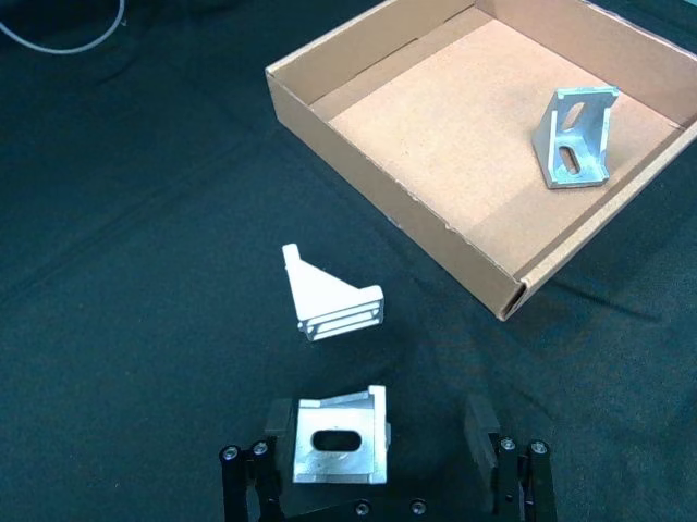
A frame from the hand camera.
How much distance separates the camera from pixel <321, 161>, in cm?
27.8 centimetres
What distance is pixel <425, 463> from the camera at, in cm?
19.4 centimetres
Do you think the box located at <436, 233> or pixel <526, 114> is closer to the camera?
the box located at <436, 233>
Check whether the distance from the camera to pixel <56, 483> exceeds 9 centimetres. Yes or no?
yes
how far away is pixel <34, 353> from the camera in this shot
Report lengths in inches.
8.8 inches
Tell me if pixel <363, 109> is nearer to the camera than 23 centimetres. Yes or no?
no
